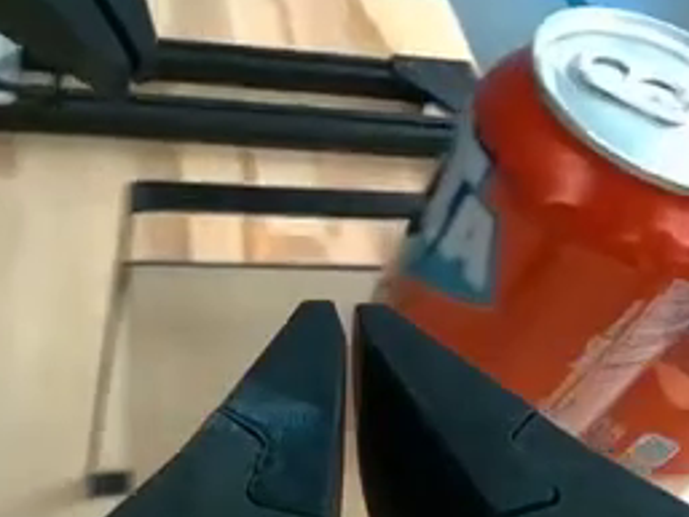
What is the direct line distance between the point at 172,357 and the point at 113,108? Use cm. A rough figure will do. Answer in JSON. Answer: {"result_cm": 28}
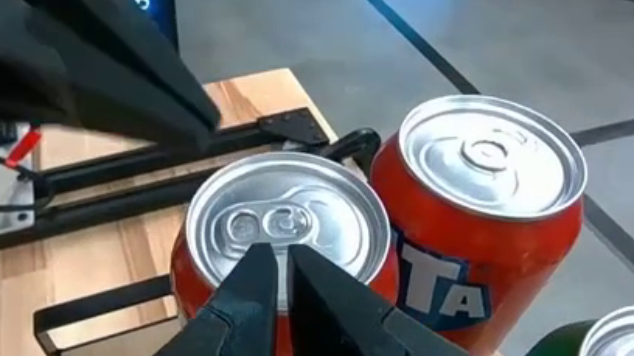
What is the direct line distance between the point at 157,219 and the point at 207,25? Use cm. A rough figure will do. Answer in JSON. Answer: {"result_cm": 205}
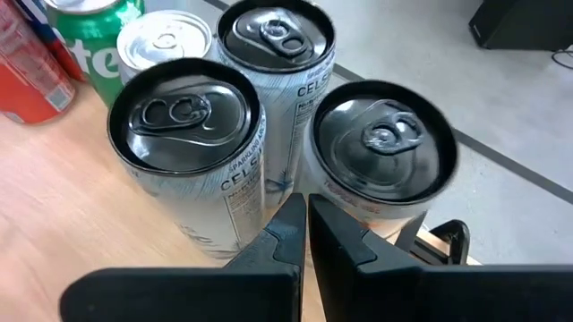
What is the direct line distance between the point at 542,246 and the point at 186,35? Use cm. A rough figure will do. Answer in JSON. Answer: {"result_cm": 166}
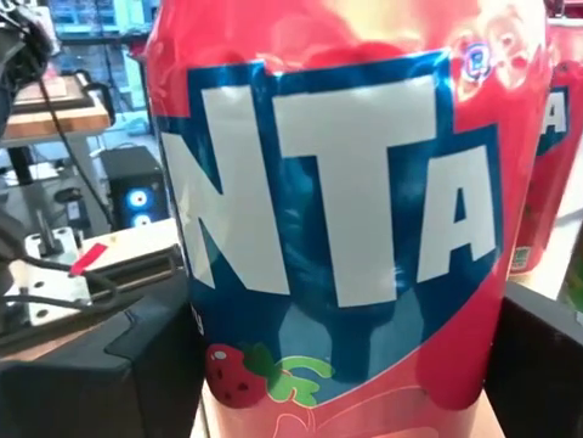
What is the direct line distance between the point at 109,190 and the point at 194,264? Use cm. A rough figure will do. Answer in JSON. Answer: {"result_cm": 184}
